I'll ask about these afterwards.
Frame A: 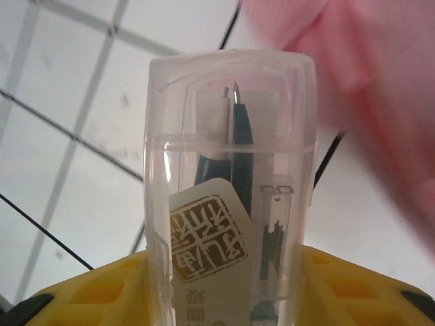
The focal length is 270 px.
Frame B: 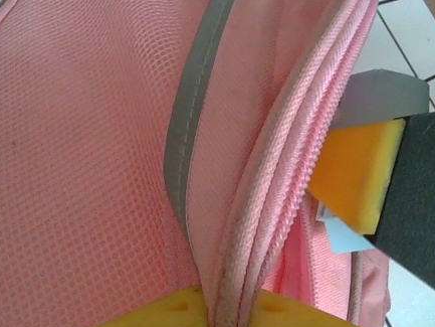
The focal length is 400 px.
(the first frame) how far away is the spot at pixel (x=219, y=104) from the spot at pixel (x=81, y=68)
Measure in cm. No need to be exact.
approx 21 cm
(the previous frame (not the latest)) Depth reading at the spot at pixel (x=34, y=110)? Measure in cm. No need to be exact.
The spot at pixel (x=34, y=110) sits about 26 cm away.
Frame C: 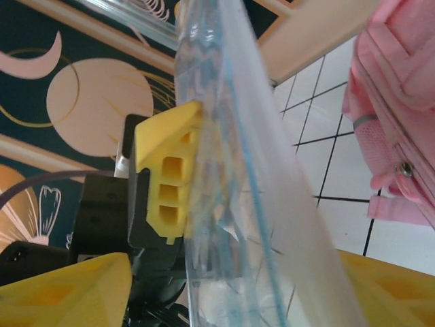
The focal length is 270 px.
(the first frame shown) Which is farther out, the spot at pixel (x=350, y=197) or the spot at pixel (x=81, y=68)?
My answer is the spot at pixel (x=81, y=68).
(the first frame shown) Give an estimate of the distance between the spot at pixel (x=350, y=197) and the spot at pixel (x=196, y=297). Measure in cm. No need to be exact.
Around 13 cm.
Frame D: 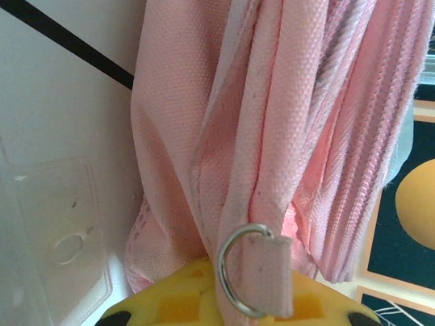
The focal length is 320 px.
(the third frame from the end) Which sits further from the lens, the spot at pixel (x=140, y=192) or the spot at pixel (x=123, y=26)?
The spot at pixel (x=123, y=26) is farther.
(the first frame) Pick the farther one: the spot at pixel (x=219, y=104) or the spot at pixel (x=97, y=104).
I'd go with the spot at pixel (x=97, y=104).
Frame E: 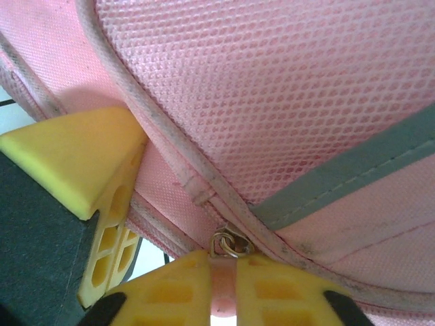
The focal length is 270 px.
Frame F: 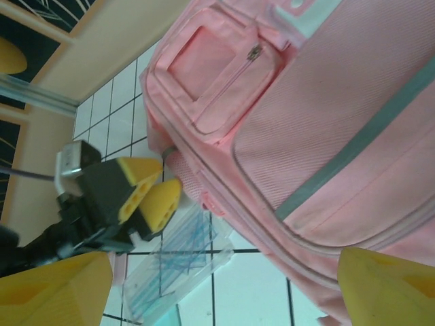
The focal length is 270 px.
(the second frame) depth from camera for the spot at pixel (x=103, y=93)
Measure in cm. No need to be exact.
I'd say 19 cm.
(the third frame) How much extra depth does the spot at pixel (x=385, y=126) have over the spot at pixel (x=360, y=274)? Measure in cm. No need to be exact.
by 17 cm
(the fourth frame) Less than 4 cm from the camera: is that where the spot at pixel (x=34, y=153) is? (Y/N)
N.
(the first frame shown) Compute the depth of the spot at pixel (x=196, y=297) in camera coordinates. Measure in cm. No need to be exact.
8 cm.
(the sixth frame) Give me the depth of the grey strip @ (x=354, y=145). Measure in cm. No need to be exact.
Somewhere near 17 cm.
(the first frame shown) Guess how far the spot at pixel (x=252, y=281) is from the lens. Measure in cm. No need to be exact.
The camera is 8 cm from the spot at pixel (x=252, y=281).
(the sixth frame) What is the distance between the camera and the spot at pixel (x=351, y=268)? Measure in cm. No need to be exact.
Maybe 8 cm.
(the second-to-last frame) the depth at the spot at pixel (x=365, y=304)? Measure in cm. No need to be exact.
Estimated at 8 cm.
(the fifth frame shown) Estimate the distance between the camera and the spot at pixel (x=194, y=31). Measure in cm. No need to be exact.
About 7 cm.
